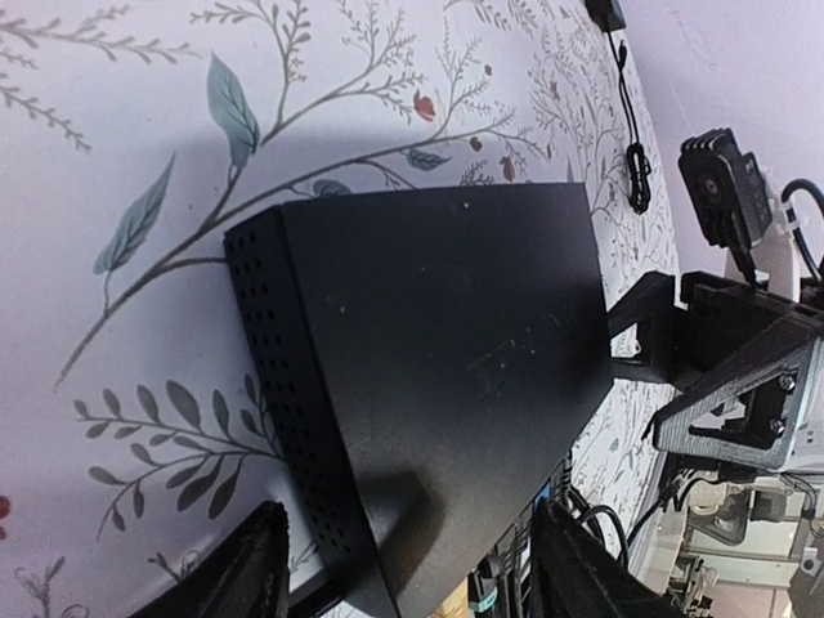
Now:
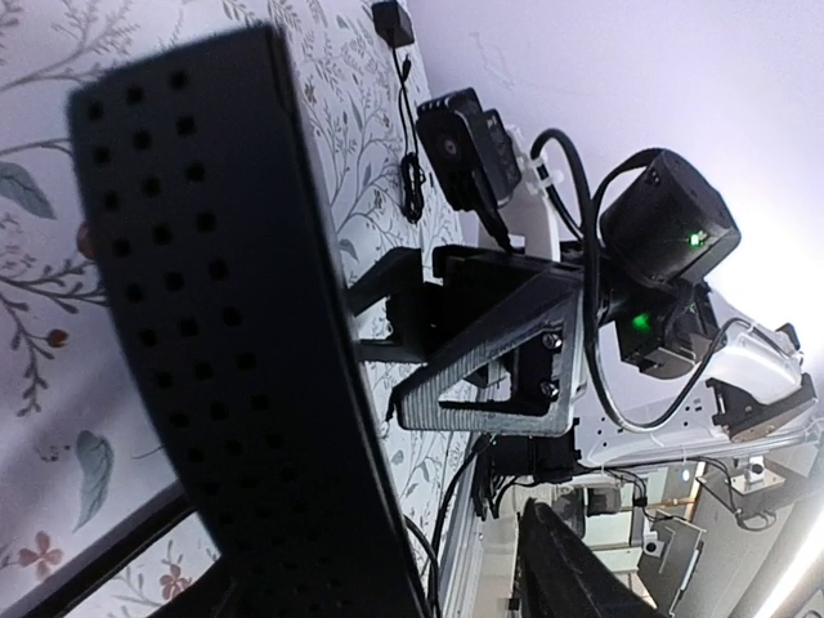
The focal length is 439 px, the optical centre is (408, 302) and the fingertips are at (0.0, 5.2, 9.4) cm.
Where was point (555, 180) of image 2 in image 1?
[801, 223]
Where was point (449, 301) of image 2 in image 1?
[692, 326]
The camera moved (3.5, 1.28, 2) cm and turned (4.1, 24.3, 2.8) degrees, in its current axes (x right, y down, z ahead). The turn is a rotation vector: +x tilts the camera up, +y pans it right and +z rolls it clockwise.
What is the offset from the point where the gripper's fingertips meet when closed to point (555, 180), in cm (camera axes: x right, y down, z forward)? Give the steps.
Match in image 1: (801, 223)
Lens distortion: too large to triangulate
Estimated depth: about 18.7 cm
Right of the camera: about 6.7 cm
Down from the camera: about -5.5 cm
From the fingertips = (right, down, depth) - fingertips = (6.7, -5.5, 18.7) - (0.0, 5.2, 9.4) = (6.7, -10.7, 9.3) cm
Between the fingers? no
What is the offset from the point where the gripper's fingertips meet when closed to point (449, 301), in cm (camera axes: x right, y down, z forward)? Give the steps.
Match in image 1: (692, 326)
Lens distortion: too large to triangulate
Estimated depth: about 23.5 cm
Right of the camera = (x - centre x) * depth / focal length = (449 - 408) * 23.5 / 439 = 2.2 cm
Down from the camera = (y - centre y) * depth / focal length = (301 - 302) * 23.5 / 439 = -0.1 cm
From the fingertips = (right, down, depth) - fingertips = (2.2, -0.1, 23.5) - (0.0, 5.2, 9.4) = (2.2, -5.3, 14.1) cm
Between the fingers? no
